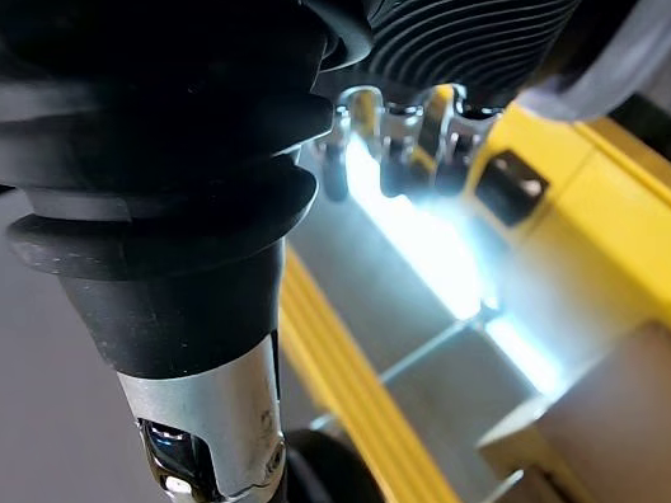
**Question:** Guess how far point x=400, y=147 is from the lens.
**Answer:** 6.7 inches

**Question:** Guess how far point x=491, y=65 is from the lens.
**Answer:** 4.0 inches

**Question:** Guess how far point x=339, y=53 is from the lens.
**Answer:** 2.9 inches

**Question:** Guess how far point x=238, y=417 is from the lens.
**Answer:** 3.4 inches

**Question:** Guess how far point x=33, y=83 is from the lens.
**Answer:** 1.8 inches

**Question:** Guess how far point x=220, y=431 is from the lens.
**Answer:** 3.4 inches

